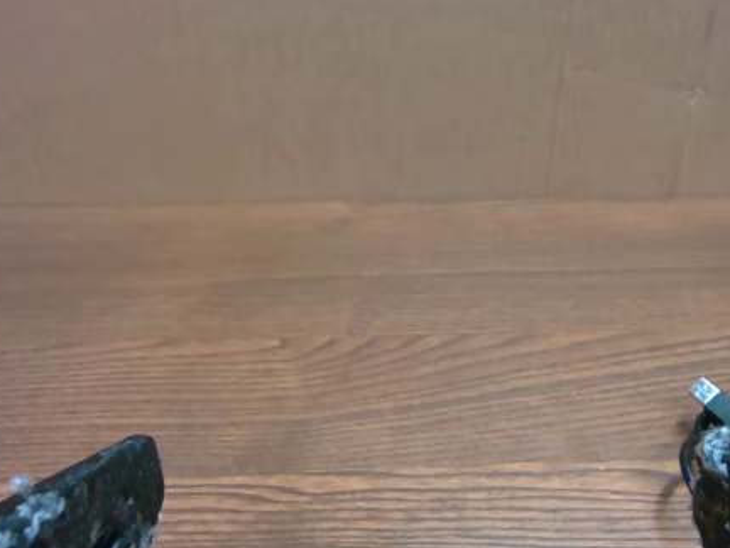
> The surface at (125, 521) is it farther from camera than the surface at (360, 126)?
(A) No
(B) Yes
A
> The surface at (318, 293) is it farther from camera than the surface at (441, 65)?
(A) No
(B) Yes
A
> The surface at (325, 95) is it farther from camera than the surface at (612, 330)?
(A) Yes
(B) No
A
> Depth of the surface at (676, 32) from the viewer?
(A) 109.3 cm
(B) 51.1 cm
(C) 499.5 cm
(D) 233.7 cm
B
